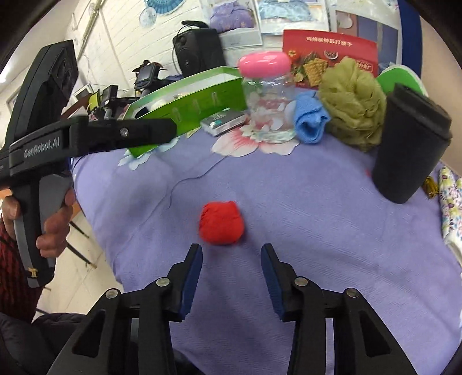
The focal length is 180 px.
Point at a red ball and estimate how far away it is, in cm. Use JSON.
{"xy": [222, 223], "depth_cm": 16.0}
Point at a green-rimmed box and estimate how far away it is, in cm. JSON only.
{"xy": [214, 90], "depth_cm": 27.5}
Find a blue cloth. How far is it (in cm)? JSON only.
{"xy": [310, 116], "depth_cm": 19.4}
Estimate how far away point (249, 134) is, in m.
0.26
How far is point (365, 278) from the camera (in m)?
0.12
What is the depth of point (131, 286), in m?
0.16
